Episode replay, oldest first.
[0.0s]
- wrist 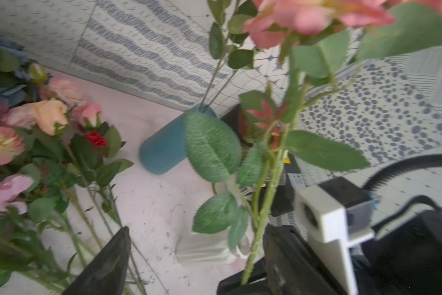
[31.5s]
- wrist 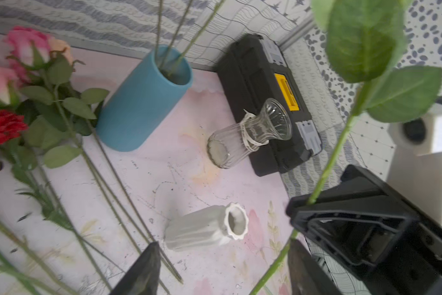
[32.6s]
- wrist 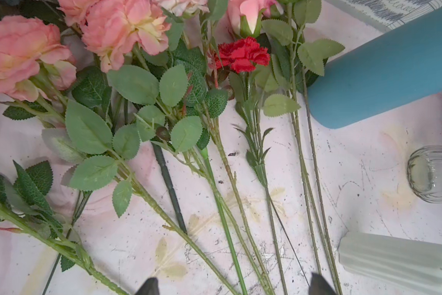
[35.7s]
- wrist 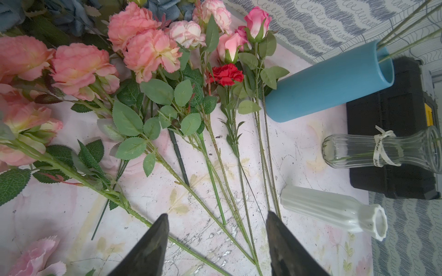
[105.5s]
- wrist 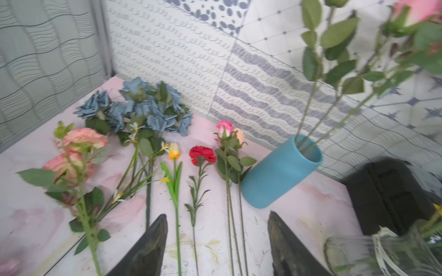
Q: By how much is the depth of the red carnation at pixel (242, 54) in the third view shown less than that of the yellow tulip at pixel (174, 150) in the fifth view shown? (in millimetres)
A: 108 mm
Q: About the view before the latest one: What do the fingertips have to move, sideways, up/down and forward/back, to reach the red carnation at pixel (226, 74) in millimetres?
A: 16 mm to the right, then 51 mm up, then 243 mm forward
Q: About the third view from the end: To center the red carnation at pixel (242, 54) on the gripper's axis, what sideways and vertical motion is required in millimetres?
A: 10 mm to the right, then 39 mm up
